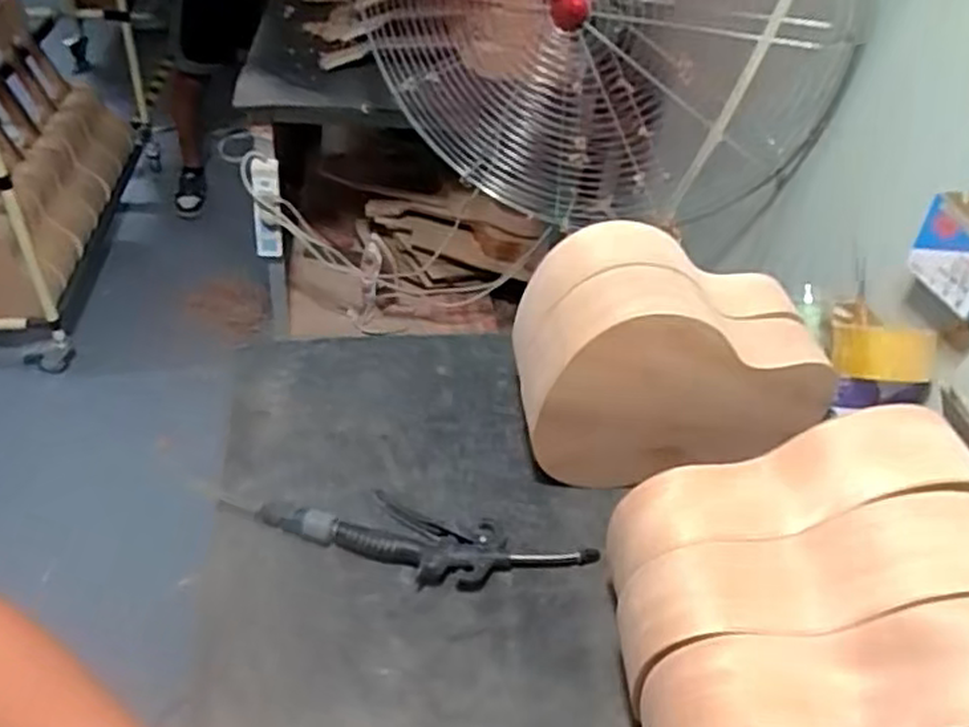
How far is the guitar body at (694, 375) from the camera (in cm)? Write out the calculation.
Edges: (519, 375), (837, 377)
Real size ≈ 32.2 cm
Size in pixels = √((837 - 519)² + (377 - 375)²) = 318 px
Focal length ≈ 770 px
Depth = focal length × real size / size in pixels = 770 × 32.2 / 318 = 78.0 cm
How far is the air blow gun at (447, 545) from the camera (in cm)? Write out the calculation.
Edges: (254, 513), (598, 558)
Real size ≈ 33.3 cm
Size in pixels = √((598 - 254)² + (558 - 513)²) = 347 px
Depth = focal length × real size / size in pixels = 770 × 33.3 / 347 = 73.9 cm
